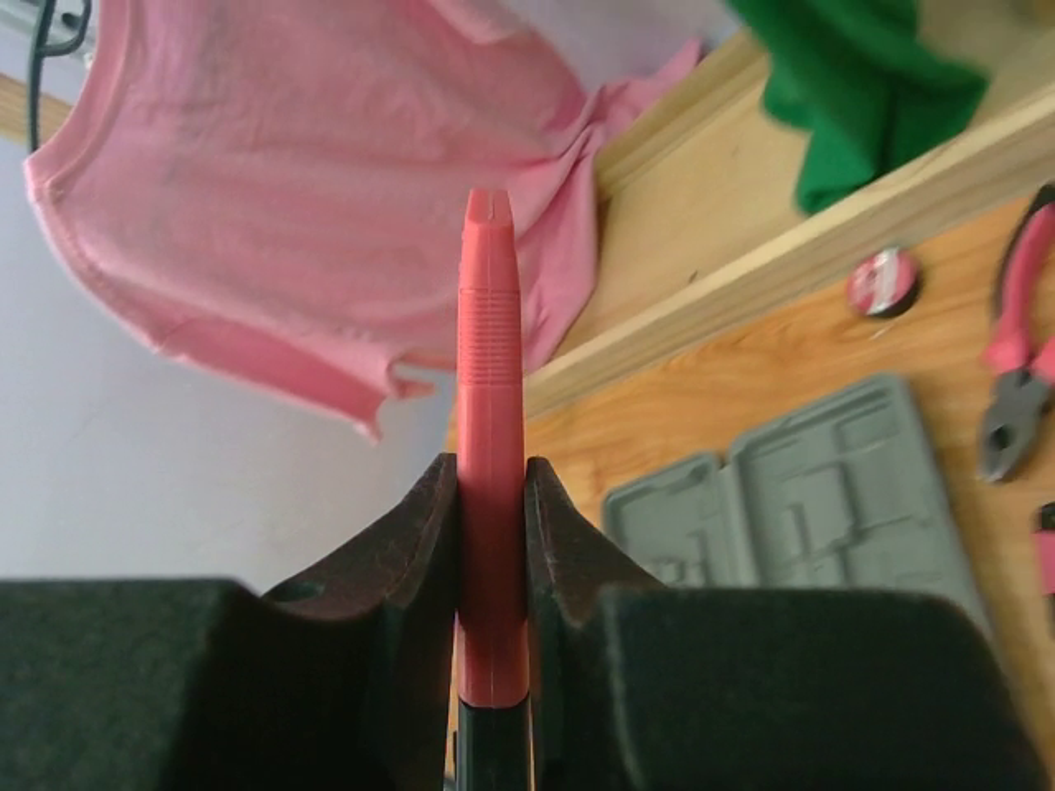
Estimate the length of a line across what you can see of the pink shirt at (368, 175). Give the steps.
Actual size ≈ 44.1 cm
Endpoints: (93, 67), (595, 264)
Size in the image = √((595 - 93)² + (264 - 67)²) = 539 px
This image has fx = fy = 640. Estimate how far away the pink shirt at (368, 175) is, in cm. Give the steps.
Distance = focal length × actual size / size in the image = 640 × 44.1 / 539 = 52.4 cm
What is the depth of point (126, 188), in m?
0.462
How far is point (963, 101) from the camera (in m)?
0.383
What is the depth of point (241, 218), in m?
0.516
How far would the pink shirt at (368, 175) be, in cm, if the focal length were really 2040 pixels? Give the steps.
Distance = focal length × actual size / size in the image = 2040 × 44.1 / 539 = 166.9 cm
